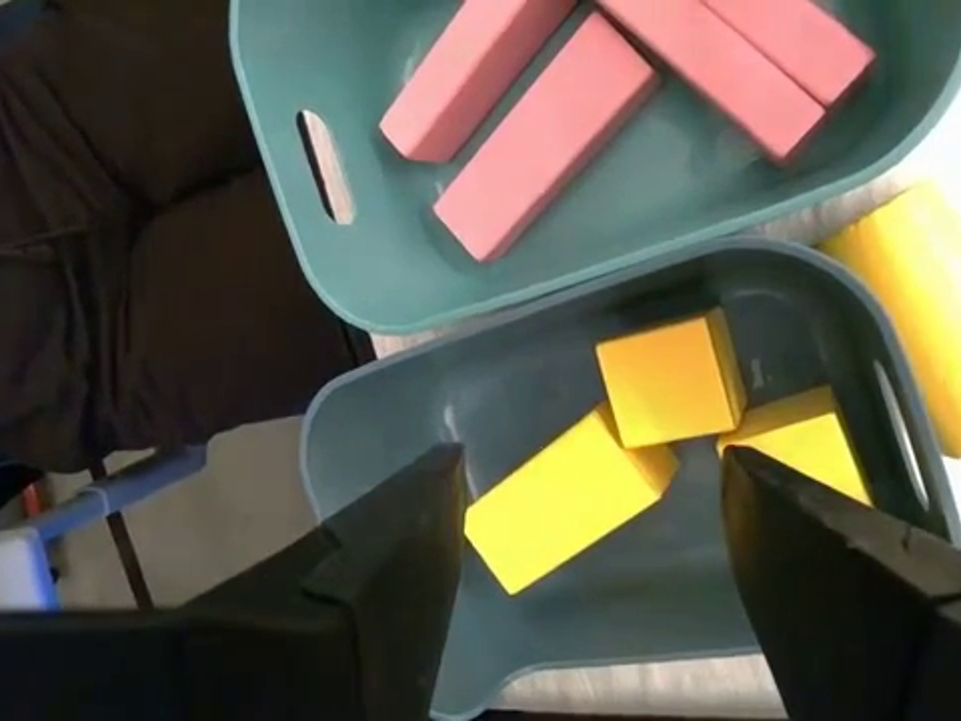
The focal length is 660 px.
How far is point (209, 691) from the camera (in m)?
0.039
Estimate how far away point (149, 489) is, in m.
0.664
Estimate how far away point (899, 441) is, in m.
0.144
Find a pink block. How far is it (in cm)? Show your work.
Position in the image: (491, 41)
Edges: (438, 37), (505, 91)
Size in pixels = √((505 - 438)² + (91 - 37)²) = 86 px
Actual size ≈ 2.3 cm
Depth = focal length · actual size / size in pixels = 660 · 2.3 / 86 = 17.7 cm
